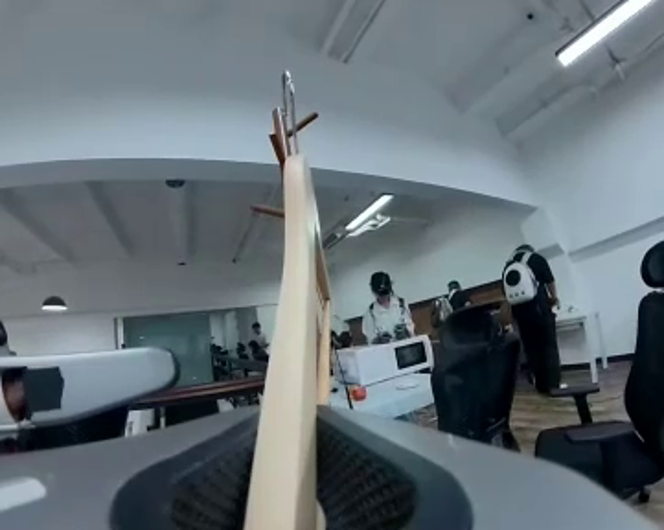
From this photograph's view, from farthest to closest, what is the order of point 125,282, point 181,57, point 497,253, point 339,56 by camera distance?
point 125,282, point 497,253, point 339,56, point 181,57

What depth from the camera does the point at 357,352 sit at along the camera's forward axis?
1807 millimetres

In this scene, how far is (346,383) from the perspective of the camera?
1.92 metres

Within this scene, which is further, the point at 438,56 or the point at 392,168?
the point at 438,56

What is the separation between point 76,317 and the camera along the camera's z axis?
185.31 inches

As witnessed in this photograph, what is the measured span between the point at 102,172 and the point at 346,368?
198.2 cm

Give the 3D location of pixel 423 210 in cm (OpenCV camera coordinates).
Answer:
(169.6, -99.6, 499.6)

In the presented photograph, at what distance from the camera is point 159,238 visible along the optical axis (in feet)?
17.34

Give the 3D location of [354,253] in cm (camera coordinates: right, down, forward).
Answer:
(57.1, -30.8, 711.4)

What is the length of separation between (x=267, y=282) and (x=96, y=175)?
5942 mm

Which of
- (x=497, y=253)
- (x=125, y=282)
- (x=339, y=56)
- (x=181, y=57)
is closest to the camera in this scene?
(x=181, y=57)

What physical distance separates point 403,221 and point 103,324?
700.7 cm

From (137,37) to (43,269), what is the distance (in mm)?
6408

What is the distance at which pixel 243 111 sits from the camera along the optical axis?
1.57 metres

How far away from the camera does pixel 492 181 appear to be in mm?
2687

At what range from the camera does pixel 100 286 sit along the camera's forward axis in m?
5.09

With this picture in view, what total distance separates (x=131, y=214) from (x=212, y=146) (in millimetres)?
4067

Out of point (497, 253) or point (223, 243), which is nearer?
point (497, 253)

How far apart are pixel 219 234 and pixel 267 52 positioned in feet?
14.02

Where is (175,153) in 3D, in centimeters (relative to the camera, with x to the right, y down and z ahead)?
(-82.1, -60.6, 128.4)

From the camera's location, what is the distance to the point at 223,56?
5.362 feet

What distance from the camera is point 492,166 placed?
2794mm

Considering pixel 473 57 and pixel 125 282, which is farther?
pixel 125 282
